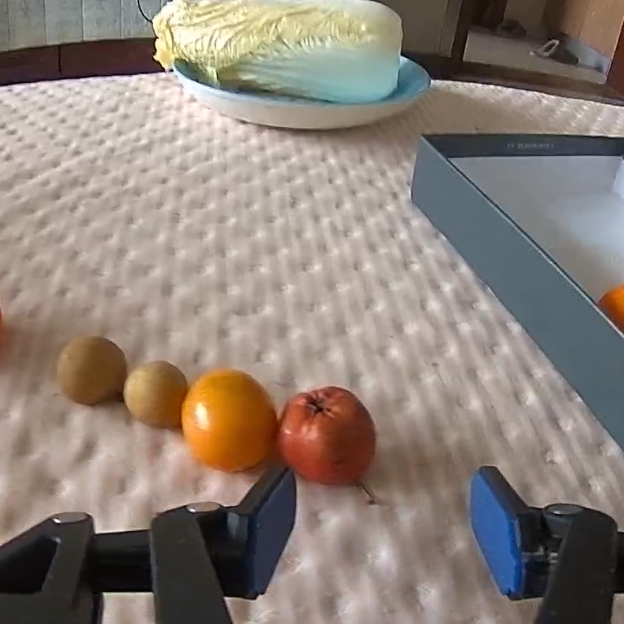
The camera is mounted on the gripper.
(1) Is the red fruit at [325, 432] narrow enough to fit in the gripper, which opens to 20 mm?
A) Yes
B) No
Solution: B) No
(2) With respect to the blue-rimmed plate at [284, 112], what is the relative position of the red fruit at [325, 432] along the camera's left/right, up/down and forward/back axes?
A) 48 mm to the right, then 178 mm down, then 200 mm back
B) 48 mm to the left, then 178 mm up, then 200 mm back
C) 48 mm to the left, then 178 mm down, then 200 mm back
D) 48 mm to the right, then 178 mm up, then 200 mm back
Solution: A) 48 mm to the right, then 178 mm down, then 200 mm back
